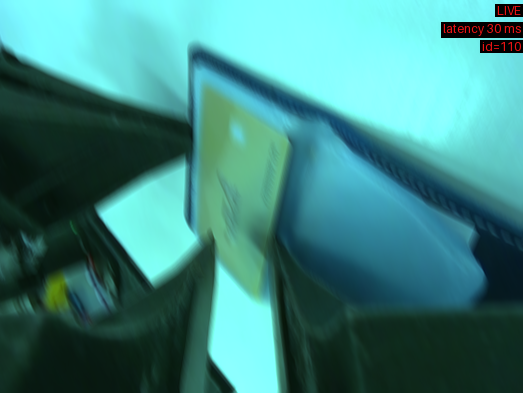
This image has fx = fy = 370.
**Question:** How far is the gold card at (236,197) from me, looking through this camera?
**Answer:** 6.1 inches

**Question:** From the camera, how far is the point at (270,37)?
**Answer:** 5.1 inches

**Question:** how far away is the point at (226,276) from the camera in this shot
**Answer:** 8.5 inches

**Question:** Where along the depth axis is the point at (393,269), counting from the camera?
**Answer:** 4.1 inches

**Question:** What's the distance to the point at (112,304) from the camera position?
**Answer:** 20.0 inches

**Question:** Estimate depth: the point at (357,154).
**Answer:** 4.2 inches

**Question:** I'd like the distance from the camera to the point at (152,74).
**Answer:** 8.1 inches

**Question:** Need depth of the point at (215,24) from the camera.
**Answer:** 5.9 inches

